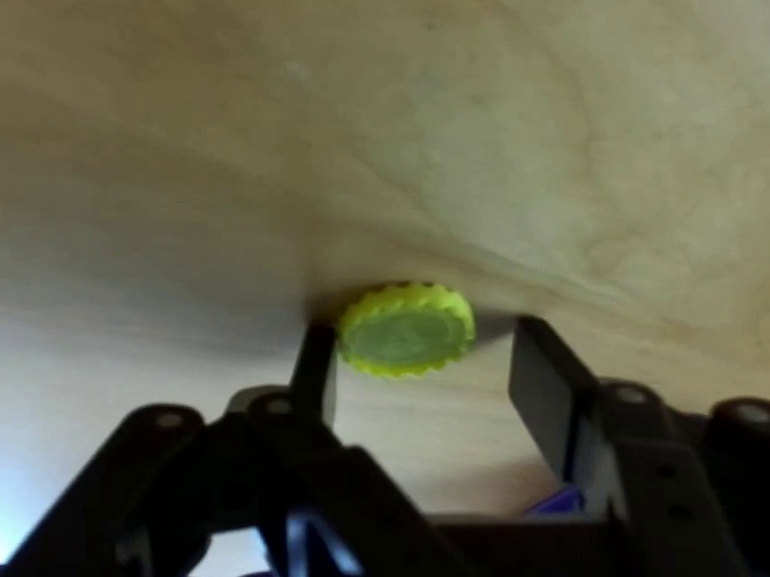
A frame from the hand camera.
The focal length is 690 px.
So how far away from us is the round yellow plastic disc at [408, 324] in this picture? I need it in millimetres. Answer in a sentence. The z-distance from the camera to the round yellow plastic disc at [408, 324] is 154 millimetres.
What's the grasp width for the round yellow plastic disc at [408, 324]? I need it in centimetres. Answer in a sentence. Measured across, the round yellow plastic disc at [408, 324] comes to 3.1 centimetres.
